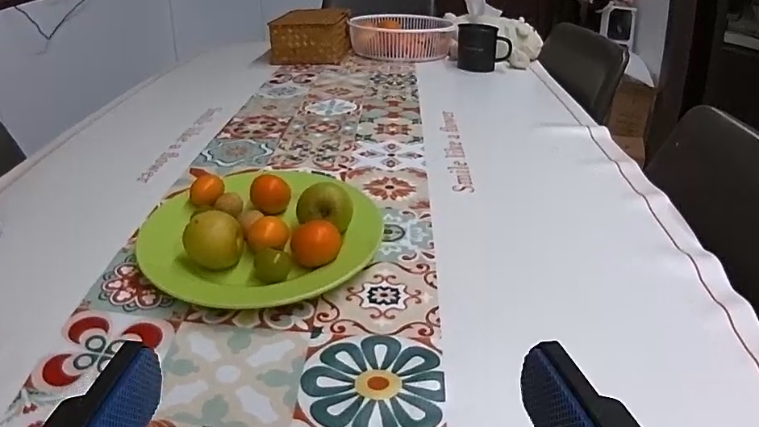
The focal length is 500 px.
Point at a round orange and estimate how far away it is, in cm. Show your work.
Position in the image: (314, 244)
Endpoints: (292, 254), (338, 232)
Size in the image = √((338 − 292)² + (254 − 232)²) = 51 px
Real size ≈ 4.1 cm
Depth = focal length × real size / size in the image = 500 × 4.1 / 51 = 40.2 cm
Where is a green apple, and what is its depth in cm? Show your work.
Position in the image: (327, 199)
Endpoints: (299, 197), (352, 211)
Size in the image = √((352 − 299)² + (211 − 197)²) = 55 px
Real size ≈ 4.7 cm
Depth = focal length × real size / size in the image = 500 × 4.7 / 55 = 42.7 cm
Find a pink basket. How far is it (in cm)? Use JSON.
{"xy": [412, 39], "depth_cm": 105.9}
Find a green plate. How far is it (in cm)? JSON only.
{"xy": [233, 290], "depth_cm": 36.8}
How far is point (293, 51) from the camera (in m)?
1.063
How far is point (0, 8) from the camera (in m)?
1.045
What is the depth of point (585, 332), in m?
0.335
